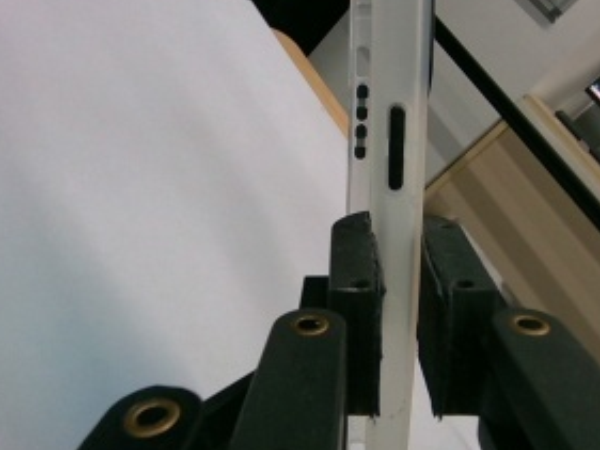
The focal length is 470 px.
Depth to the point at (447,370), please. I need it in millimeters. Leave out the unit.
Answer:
76
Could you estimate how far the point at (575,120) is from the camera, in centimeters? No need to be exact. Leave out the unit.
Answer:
184
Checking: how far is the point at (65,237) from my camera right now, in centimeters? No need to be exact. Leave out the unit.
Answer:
23
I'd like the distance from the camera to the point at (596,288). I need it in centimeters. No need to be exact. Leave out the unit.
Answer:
123
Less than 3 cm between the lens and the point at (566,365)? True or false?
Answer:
false
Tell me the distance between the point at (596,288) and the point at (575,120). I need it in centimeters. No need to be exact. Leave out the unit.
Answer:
94
